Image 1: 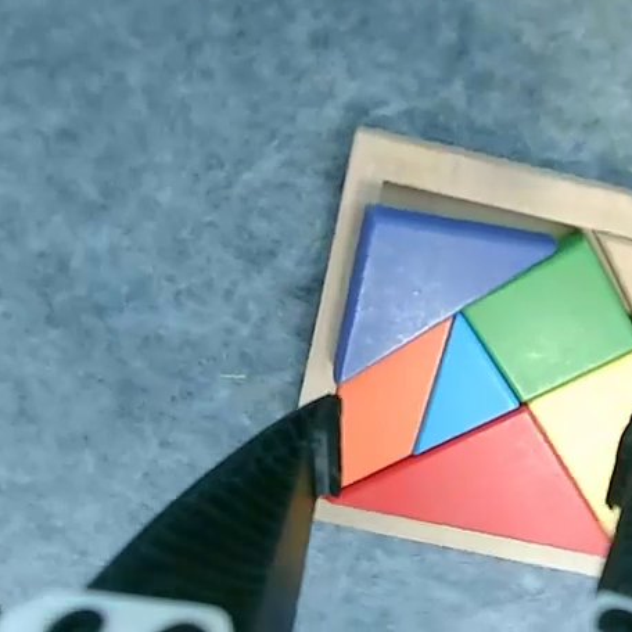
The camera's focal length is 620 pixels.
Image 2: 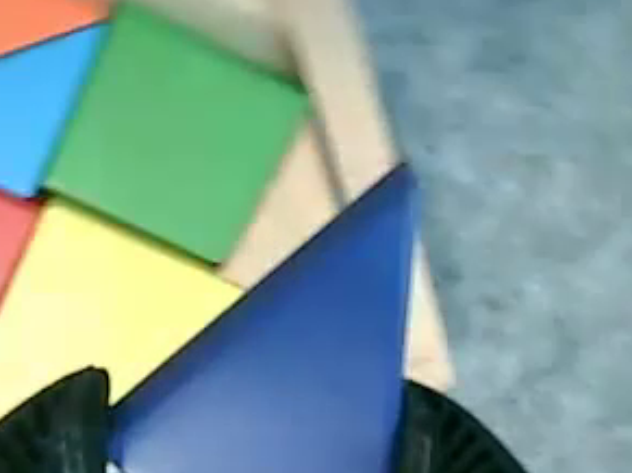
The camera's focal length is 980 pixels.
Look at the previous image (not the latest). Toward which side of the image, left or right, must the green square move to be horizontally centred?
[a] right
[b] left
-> b
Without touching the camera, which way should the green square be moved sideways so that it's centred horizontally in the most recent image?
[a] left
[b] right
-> b
